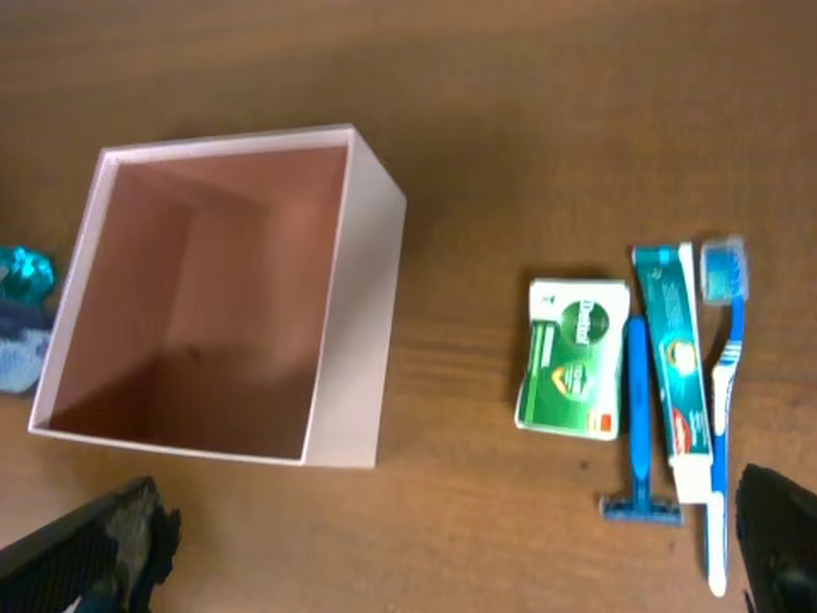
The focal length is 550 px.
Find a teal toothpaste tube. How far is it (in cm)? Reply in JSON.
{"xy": [662, 263], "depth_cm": 32.7}
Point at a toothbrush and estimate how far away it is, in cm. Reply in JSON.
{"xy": [724, 264], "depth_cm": 31.2}
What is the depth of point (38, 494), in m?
0.429
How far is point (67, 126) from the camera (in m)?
0.545
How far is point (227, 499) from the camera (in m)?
0.379
